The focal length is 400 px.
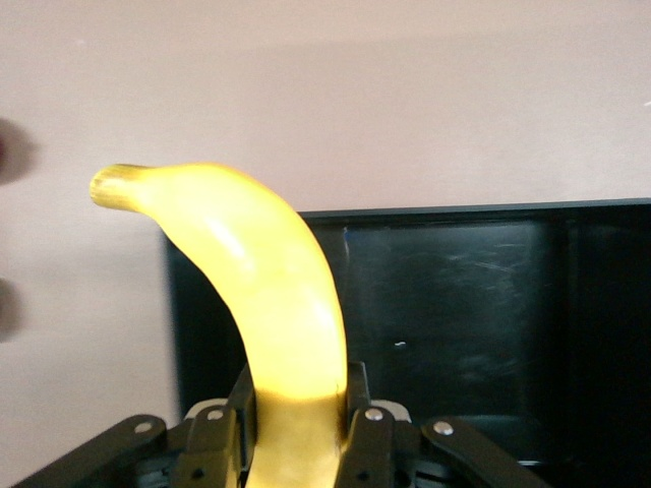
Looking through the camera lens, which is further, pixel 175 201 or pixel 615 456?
pixel 615 456

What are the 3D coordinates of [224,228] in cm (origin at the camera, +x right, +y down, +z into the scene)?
(-3.5, -0.7, 13.3)

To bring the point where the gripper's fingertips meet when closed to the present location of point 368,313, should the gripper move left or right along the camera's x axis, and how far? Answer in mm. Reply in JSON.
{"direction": "right", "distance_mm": 45}

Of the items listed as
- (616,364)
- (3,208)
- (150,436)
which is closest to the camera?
(150,436)

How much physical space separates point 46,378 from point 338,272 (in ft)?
0.98

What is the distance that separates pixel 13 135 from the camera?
35.6cm

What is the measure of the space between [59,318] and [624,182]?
0.52m

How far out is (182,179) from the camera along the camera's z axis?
141mm

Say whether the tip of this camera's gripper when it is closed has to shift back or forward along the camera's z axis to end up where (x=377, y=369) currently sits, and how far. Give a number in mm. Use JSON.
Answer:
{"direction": "forward", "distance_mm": 187}

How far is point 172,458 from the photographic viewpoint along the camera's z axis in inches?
4.17

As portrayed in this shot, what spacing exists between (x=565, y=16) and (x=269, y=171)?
275mm

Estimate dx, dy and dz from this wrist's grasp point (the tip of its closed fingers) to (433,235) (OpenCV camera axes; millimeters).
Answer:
(100, -73, 174)

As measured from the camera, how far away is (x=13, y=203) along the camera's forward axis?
0.36 m

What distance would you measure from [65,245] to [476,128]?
38.2cm

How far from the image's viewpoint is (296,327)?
13.1 centimetres

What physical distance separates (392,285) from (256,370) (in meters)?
0.22

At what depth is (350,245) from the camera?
34.3 cm

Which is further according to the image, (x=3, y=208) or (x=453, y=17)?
(x=3, y=208)

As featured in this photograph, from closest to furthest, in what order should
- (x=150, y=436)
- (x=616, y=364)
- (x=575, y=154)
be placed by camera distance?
(x=150, y=436)
(x=616, y=364)
(x=575, y=154)

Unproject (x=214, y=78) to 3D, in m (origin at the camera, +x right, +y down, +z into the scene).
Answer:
(-0.100, -0.147, 0.340)

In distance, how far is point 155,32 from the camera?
0.34m

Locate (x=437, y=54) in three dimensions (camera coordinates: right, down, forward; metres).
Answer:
(0.091, -0.162, 0.327)

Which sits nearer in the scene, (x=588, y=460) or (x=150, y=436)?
(x=150, y=436)

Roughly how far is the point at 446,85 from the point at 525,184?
10.7 centimetres

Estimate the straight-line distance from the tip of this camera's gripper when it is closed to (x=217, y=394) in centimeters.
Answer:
23.0

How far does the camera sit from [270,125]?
34.1 centimetres

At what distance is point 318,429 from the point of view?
0.13 m
